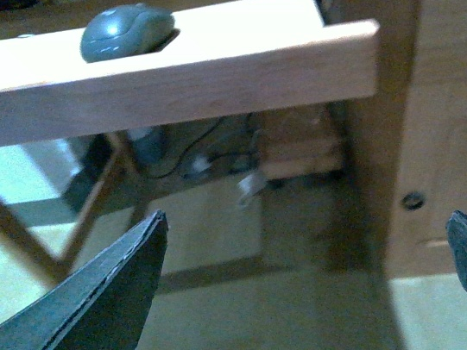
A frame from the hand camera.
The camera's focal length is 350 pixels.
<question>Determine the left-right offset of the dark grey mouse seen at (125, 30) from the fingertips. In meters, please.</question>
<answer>Left: 0.126 meters.</answer>
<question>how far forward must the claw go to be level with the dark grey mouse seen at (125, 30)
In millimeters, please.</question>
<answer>200 millimeters.</answer>
